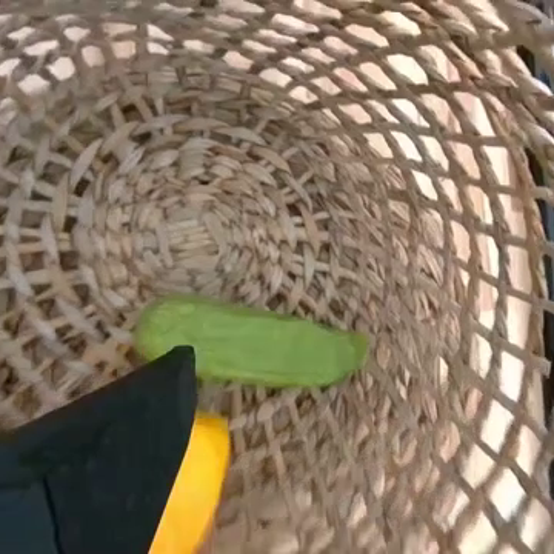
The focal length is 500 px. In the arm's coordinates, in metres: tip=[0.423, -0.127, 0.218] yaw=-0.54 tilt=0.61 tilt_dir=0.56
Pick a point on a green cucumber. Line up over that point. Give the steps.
Green cucumber: pixel (250, 342)
Spot straight below the gripper: (260, 369)
Error right in the picture: about -0.006 m
Error up in the picture: about 0.014 m
Picture right, in the arm's axes = (cos(yaw), sin(yaw)) = (cos(-0.54), sin(-0.54)) = (0.858, -0.514)
Picture up, in the arm's axes = (-sin(yaw), cos(yaw)) = (0.514, 0.858)
Move = error right * picture right + error up * picture up = -0.006 * (0.858, -0.514) + 0.014 * (0.514, 0.858) = (0.002, 0.015) m
Goal = tip + move = (0.423, -0.127) + (0.002, 0.015) = (0.425, -0.112) m
Length of the move = sqrt(0.002^2 + 0.015^2) = 0.015 m
Lined up already (within 0.02 m)? 0.015 < 0.02, so yes
